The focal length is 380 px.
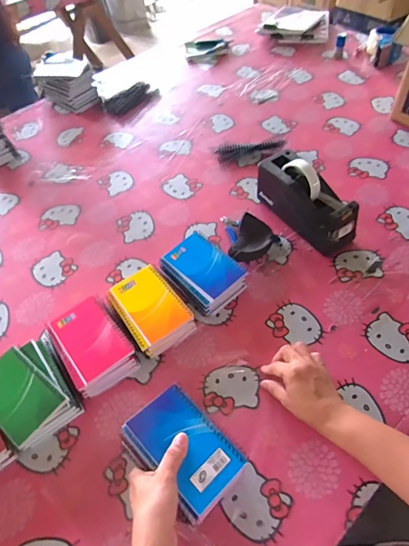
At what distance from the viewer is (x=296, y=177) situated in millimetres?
684

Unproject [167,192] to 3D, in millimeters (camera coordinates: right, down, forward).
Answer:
(-80, -176, 830)

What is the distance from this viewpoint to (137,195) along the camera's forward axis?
832 mm

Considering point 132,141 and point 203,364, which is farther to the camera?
point 132,141

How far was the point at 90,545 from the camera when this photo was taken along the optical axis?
0.46 m

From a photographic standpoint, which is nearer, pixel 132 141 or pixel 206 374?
pixel 206 374

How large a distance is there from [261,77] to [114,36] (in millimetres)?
1431

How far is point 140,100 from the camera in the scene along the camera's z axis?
3.516 feet

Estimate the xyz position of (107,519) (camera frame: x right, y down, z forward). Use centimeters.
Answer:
(-12.0, 30.6, 47.2)

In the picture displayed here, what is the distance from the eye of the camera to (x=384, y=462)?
0.41 meters

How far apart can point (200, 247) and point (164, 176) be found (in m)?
0.28

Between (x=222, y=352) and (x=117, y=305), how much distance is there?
18.6cm

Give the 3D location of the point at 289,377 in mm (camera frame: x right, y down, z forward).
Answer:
(111, 136, 495)

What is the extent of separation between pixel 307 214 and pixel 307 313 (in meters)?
0.18

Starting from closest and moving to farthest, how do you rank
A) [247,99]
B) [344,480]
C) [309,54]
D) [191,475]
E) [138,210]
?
[191,475] → [344,480] → [138,210] → [247,99] → [309,54]

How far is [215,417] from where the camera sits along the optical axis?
1.763 feet

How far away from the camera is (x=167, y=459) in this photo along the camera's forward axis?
0.43 metres

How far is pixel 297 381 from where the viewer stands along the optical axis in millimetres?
490

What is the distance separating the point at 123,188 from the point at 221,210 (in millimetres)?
233

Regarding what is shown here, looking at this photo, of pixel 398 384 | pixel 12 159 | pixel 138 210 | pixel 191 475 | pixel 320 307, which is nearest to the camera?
pixel 191 475

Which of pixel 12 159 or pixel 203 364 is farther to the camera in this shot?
pixel 12 159

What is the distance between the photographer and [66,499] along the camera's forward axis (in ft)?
1.60

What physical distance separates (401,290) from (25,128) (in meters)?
1.00
